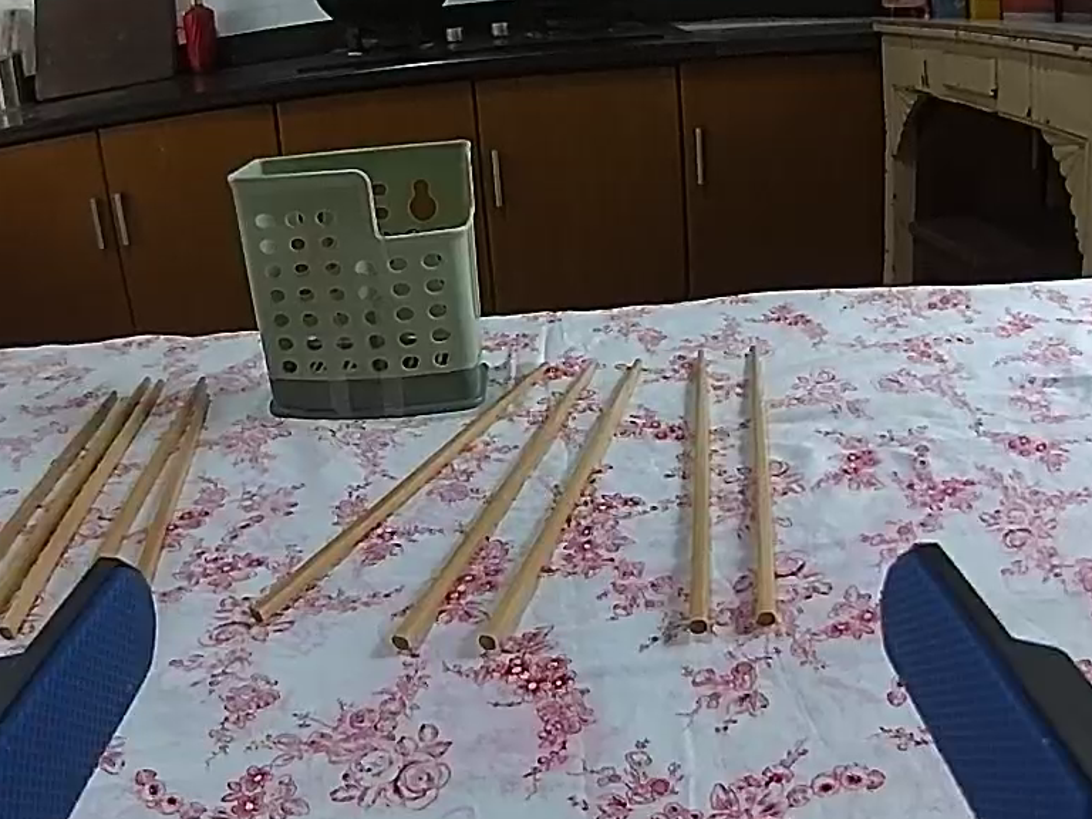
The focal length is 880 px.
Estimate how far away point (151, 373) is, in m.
0.579
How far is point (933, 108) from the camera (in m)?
1.474
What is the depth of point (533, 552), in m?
0.354
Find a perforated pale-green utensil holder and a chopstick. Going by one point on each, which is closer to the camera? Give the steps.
Perforated pale-green utensil holder: at (360, 241), depth ≈ 45.8 cm
Chopstick: at (391, 504), depth ≈ 39.7 cm
Comparison: 39.7 < 45.8
Answer: chopstick
